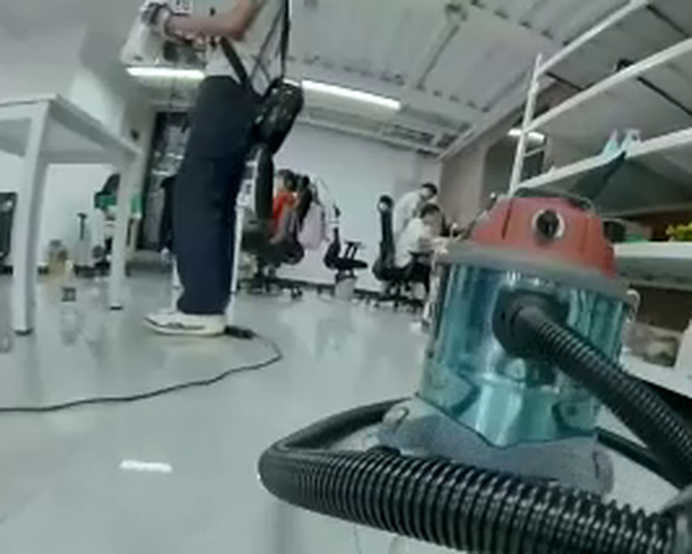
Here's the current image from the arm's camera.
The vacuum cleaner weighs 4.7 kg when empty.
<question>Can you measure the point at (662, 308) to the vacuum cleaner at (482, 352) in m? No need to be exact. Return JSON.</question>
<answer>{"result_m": 1.9}</answer>
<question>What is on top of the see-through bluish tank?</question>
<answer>A red lid</answer>
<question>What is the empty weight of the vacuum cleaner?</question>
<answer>4.7 kg</answer>
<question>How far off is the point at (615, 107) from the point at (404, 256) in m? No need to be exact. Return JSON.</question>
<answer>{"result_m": 2.7}</answer>
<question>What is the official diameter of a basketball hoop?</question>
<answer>A regulation basketball hoop is 18 inches, or about 46 cm, across on the inside.</answer>
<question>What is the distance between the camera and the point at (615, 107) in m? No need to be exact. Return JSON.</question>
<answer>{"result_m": 1.8}</answer>
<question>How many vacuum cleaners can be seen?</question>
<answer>One</answer>
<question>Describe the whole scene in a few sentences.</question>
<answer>A vacuum cleaner with a thick ribbed black hose stands on a shiny pale floor in a bright workspace. A person in dark trousers and white shoes stands near a white table, with a black cable running along the floor. Other people and office chairs are visible in the background, and white shelving is on the right.</answer>
